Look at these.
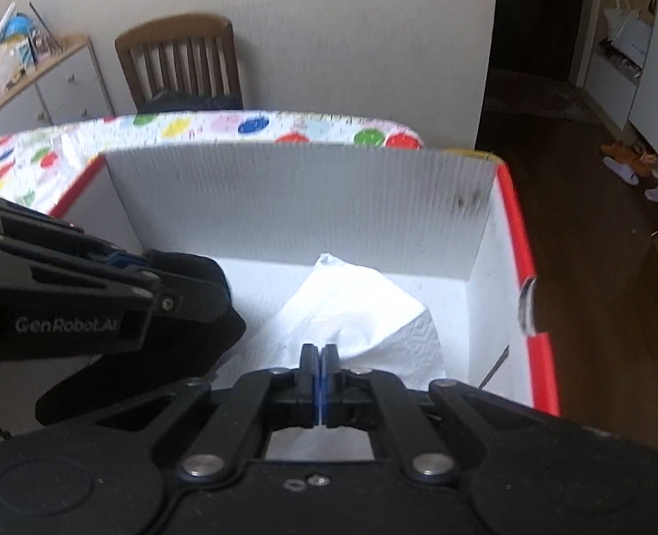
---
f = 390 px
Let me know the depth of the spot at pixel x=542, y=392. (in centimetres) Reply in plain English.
About 12 cm from the camera.
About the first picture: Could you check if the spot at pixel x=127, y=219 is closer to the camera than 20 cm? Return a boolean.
False
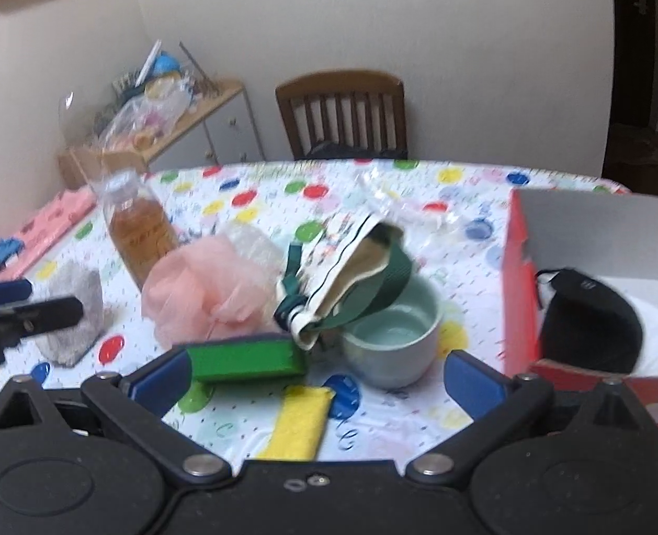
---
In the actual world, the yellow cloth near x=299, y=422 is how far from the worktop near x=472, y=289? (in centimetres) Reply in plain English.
Estimated: 23 cm.
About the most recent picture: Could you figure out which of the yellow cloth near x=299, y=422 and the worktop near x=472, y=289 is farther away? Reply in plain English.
The worktop sits farther back.
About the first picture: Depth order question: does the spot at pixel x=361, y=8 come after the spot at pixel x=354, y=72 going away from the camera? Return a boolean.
False
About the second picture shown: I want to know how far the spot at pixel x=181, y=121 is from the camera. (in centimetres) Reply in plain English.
103 cm, roughly.
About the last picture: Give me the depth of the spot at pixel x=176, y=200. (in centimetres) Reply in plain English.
The camera is 69 cm from the spot at pixel x=176, y=200.
